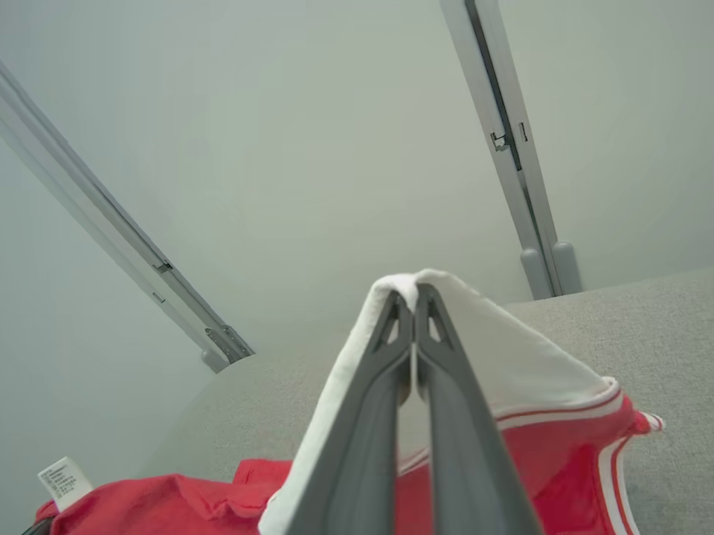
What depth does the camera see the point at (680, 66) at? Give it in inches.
It's about 19.4 inches away.
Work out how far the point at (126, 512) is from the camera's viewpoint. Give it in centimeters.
Depth: 25.2 centimeters.
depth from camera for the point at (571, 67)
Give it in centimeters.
55.1 centimeters from the camera.
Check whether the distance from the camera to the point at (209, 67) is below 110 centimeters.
yep
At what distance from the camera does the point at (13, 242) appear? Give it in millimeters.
It's 832 millimeters away.
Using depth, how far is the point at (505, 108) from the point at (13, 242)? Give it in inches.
Close to 41.1 inches.
